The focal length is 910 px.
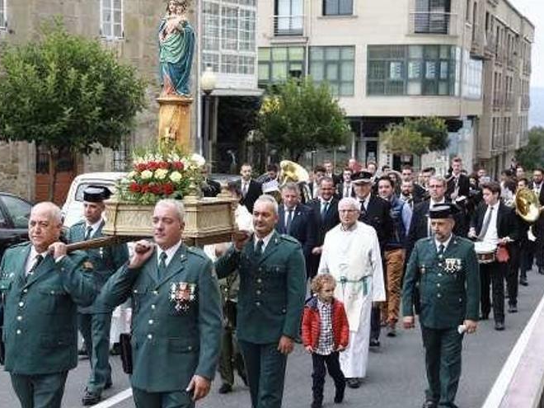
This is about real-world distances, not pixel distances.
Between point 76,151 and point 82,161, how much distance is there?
5.33 metres

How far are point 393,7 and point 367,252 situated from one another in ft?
129

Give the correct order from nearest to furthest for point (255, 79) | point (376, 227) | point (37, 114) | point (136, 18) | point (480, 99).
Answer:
point (376, 227), point (37, 114), point (136, 18), point (255, 79), point (480, 99)

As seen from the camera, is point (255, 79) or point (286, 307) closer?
point (286, 307)

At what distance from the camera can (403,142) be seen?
41.4 m

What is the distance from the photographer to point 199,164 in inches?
315

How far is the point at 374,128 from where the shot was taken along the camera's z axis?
4860 cm

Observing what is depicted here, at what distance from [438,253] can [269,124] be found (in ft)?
91.2

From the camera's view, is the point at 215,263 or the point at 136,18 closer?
the point at 215,263

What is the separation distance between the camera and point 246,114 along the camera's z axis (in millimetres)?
37312

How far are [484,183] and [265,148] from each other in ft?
88.6

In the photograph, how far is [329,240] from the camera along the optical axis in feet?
29.9

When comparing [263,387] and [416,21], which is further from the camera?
[416,21]

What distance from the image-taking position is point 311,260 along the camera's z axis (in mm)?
11141

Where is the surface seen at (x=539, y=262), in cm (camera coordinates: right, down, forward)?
(500, 109, 1693)

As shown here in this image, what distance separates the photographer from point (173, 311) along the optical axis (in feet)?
17.4

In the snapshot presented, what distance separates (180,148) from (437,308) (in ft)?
8.59

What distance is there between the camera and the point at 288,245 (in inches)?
261

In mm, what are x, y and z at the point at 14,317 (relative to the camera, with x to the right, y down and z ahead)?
(-1623, 717, 5702)

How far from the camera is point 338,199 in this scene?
39.1 feet

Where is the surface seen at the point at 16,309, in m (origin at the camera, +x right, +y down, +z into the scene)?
(-1.61, 0.66, 5.69)

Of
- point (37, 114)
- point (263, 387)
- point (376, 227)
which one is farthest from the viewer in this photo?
point (37, 114)

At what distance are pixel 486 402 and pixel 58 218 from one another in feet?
14.4
